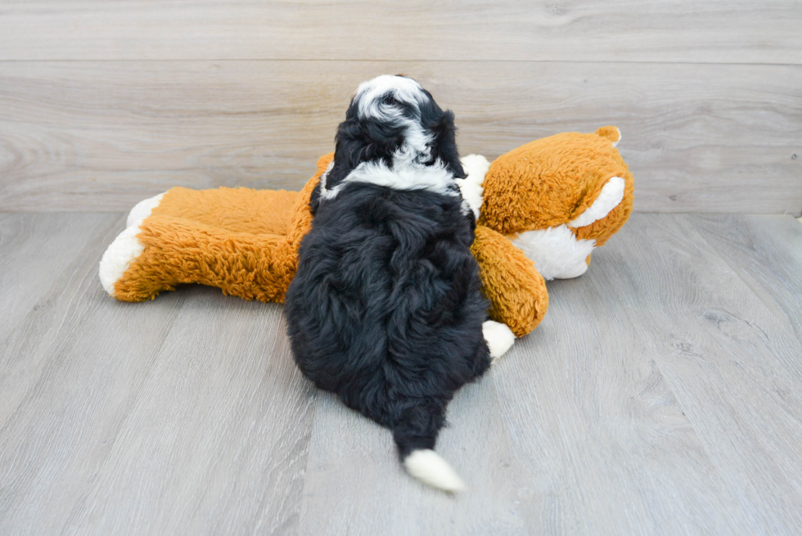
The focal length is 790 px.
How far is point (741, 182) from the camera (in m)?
1.076
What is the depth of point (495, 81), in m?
0.997
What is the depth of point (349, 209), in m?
0.723
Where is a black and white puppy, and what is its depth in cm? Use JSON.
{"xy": [392, 272], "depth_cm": 69.8}
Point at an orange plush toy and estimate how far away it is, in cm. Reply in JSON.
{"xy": [272, 225], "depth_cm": 89.9}
